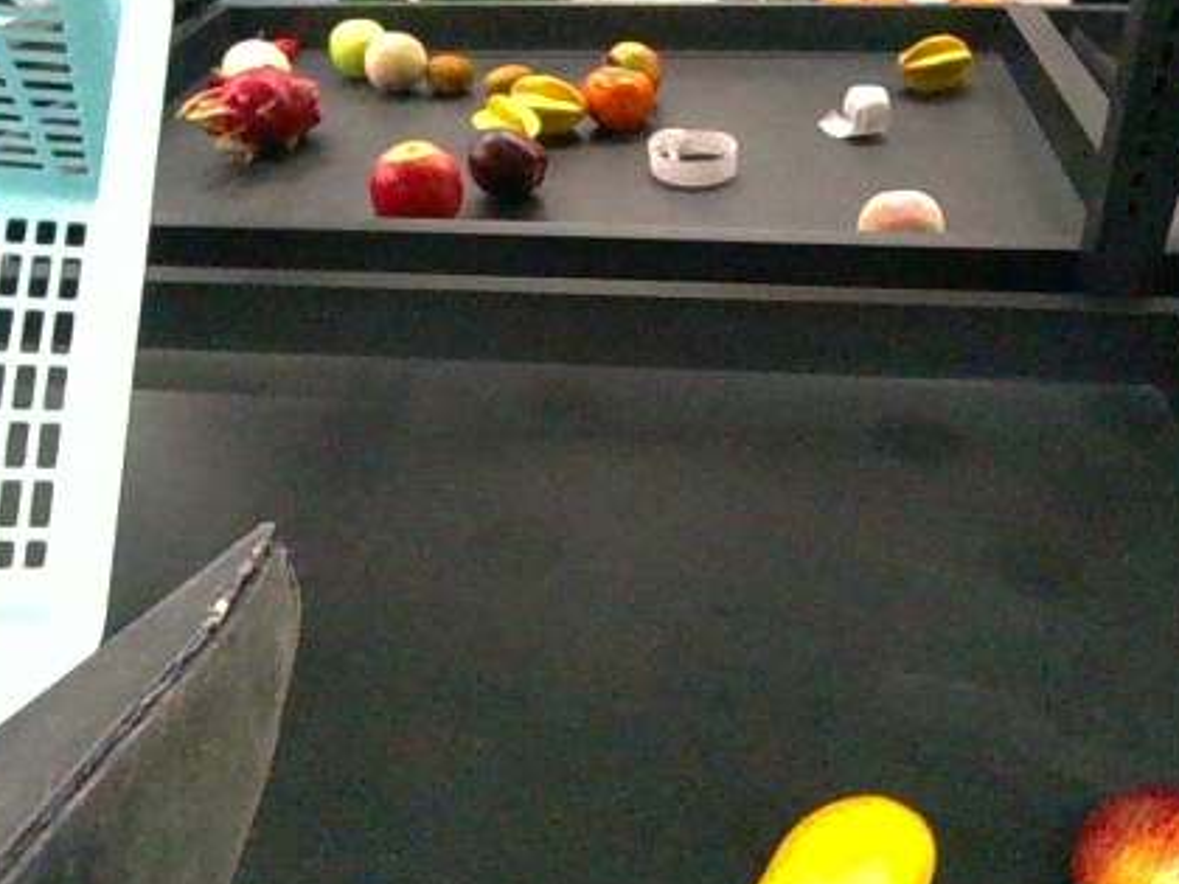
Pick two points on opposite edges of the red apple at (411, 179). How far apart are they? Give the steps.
Actual span ≈ 8.9 cm
Opposite edges: (371, 179), (461, 179)
Span in the image = 461 − 371 = 90 px
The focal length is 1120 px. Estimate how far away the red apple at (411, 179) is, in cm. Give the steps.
Distance from the camera = focal length × actual span ÷ span in the image = 1120 × 8.9 ÷ 90 = 110.8 cm
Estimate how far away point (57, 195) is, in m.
0.54
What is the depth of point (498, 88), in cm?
139.7
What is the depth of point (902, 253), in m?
0.96
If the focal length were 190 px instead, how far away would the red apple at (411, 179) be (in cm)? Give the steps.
Distance from the camera = focal length × actual span ÷ span in the image = 190 × 8.9 ÷ 90 = 18.8 cm
